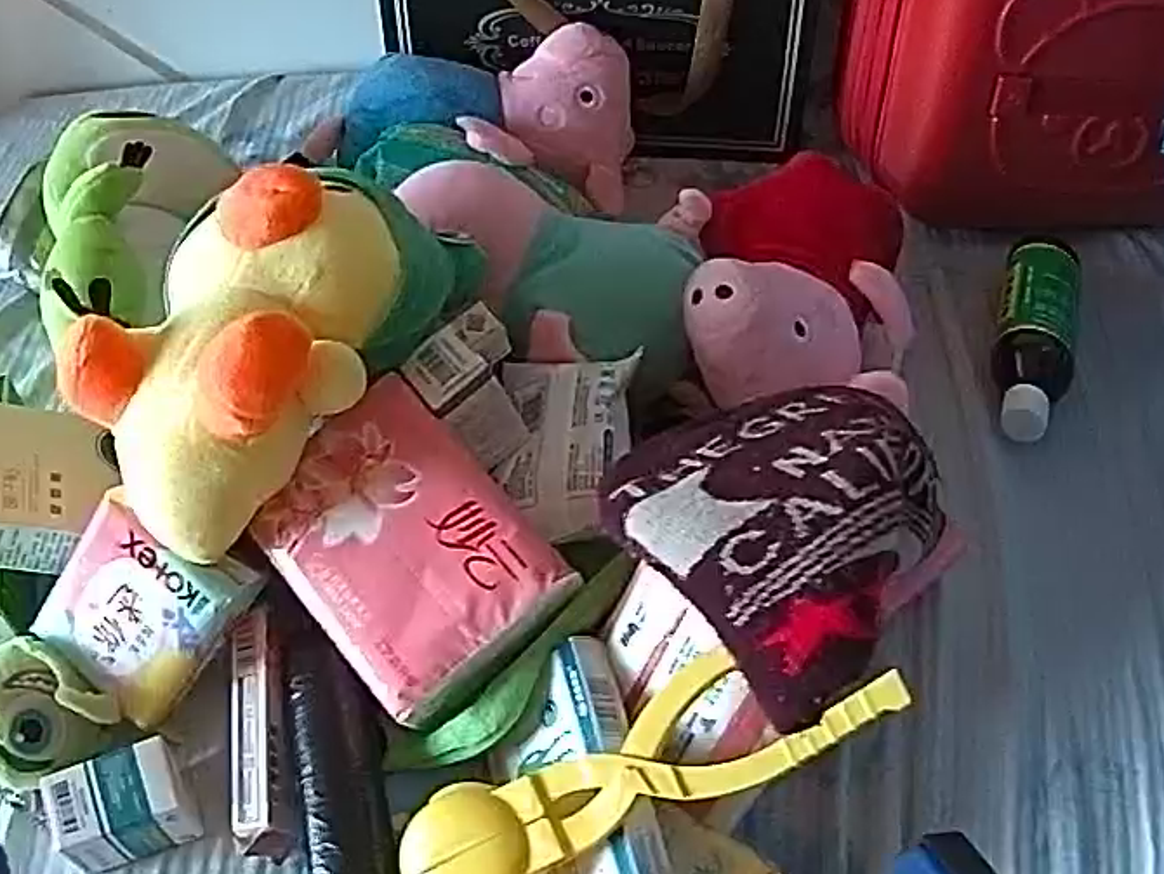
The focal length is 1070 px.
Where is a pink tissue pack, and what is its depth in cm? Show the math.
Location: (402, 548)
Opposite edges: (322, 625), (490, 476)
Size in the image = √((490 − 322)² + (625 − 476)²) = 225 px
Real size ≈ 8.8 cm
Depth = focal length × real size / size in the image = 1070 × 8.8 / 225 = 41.8 cm
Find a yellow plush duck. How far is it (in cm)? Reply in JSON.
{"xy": [285, 280], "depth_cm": 41.2}
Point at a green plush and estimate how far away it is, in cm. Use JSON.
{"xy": [25, 713], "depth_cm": 43.1}
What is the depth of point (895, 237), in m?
0.547
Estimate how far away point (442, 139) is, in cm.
57.7
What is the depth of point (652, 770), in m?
0.360
